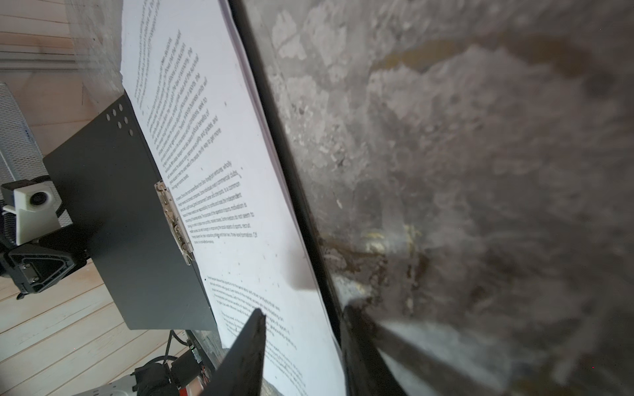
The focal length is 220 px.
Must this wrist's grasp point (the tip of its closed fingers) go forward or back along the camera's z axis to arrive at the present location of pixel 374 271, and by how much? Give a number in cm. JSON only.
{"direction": "back", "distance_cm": 1.7}

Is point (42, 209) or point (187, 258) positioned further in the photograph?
point (42, 209)

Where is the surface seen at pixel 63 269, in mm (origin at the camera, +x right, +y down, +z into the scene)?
(-339, 101, 313)

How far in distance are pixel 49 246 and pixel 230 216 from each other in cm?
37.5

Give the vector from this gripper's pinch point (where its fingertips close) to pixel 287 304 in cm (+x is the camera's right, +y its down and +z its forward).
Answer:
(-0.8, 0.8, 3.1)

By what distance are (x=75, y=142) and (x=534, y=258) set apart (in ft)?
1.40

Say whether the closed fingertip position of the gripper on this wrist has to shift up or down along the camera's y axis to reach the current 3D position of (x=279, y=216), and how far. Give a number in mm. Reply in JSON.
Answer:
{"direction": "up", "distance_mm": 41}

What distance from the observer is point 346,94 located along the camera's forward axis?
0.210ft

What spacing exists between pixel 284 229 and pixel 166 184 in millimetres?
182

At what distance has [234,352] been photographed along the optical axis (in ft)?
0.22

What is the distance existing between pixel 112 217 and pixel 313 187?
344 millimetres

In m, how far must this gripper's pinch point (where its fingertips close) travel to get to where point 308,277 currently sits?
0.02

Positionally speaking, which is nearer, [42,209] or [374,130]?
[374,130]

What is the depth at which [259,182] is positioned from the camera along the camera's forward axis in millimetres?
102

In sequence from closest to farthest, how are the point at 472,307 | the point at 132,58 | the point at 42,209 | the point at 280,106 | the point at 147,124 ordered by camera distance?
the point at 472,307 → the point at 280,106 → the point at 132,58 → the point at 147,124 → the point at 42,209

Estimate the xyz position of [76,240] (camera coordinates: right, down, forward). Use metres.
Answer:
(-0.361, 0.070, 0.353)

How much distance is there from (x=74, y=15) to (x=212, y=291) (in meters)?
0.46

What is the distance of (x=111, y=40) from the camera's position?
0.735 ft

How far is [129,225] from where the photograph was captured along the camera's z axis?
290mm

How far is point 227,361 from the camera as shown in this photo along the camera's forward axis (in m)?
0.07

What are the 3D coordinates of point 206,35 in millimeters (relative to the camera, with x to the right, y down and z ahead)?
(-40, -62, 92)

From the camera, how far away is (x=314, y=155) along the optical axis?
0.263ft

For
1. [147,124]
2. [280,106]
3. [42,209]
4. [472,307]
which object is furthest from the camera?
[42,209]

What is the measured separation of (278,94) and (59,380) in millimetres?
1022

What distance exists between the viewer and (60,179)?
1.084 feet

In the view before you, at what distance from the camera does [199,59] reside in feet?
0.33

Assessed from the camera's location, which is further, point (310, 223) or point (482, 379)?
point (310, 223)
